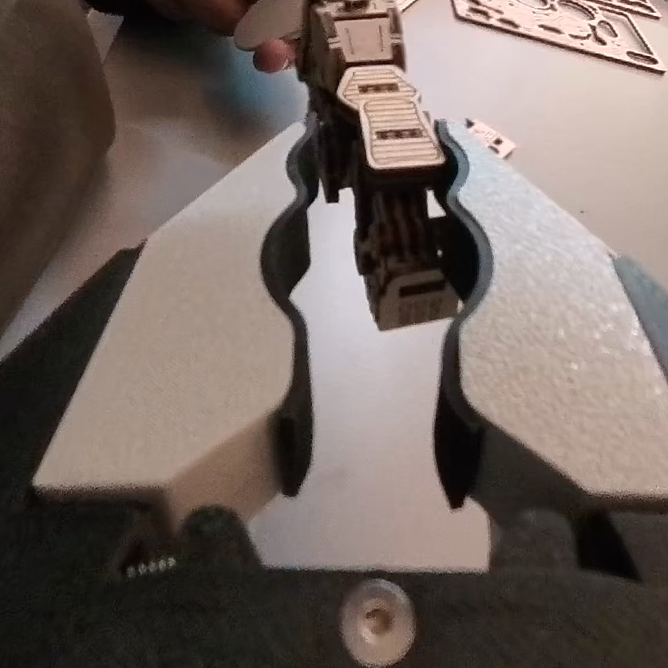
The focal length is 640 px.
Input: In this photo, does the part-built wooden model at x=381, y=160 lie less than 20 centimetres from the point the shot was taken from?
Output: Yes
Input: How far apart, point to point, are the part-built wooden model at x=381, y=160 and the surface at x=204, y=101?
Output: Approx. 18.4 centimetres
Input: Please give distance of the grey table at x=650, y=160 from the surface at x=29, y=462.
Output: Approx. 36.4 centimetres
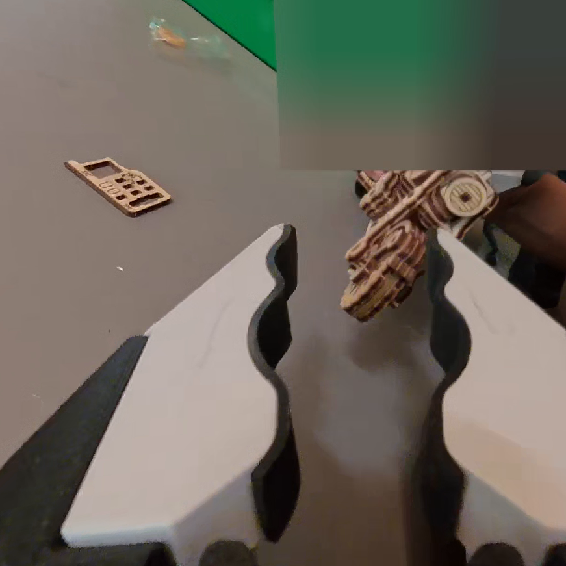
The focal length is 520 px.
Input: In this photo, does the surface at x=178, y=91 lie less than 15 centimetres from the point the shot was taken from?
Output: No
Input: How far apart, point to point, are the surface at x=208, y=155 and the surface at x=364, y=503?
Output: Approx. 21.2 centimetres
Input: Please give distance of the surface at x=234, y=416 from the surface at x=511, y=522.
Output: Approx. 4.1 centimetres
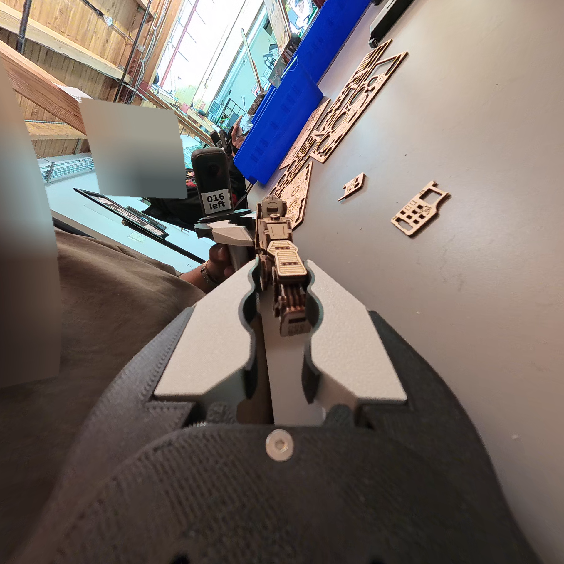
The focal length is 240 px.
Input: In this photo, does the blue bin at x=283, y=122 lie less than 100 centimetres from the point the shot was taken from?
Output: Yes
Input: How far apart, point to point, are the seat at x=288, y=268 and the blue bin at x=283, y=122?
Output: Approx. 63.0 centimetres
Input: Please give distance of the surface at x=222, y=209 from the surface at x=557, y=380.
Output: Approx. 34.8 centimetres
